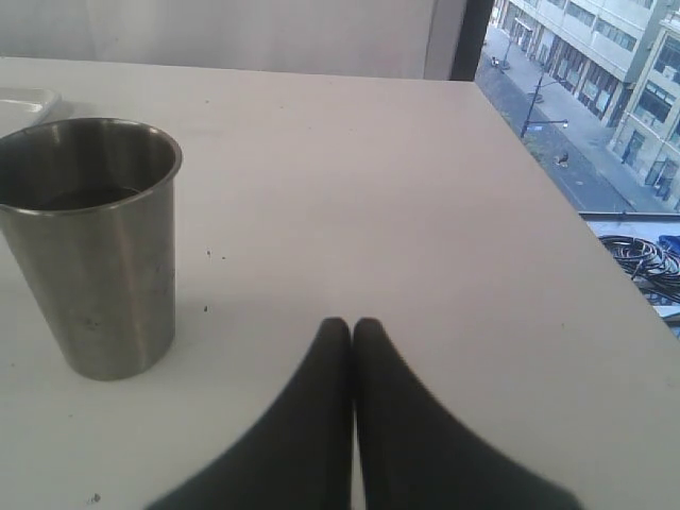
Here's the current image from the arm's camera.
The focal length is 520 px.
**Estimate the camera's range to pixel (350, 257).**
About 0.406 meters.

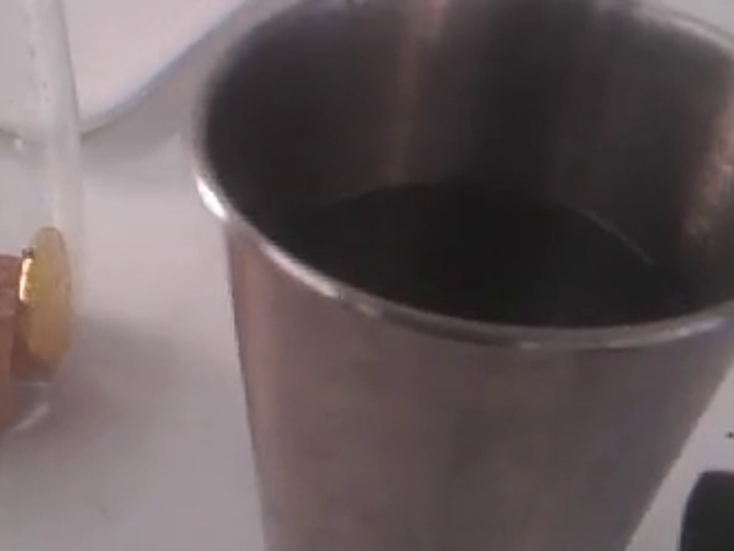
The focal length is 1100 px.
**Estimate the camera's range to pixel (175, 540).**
About 0.247 meters.

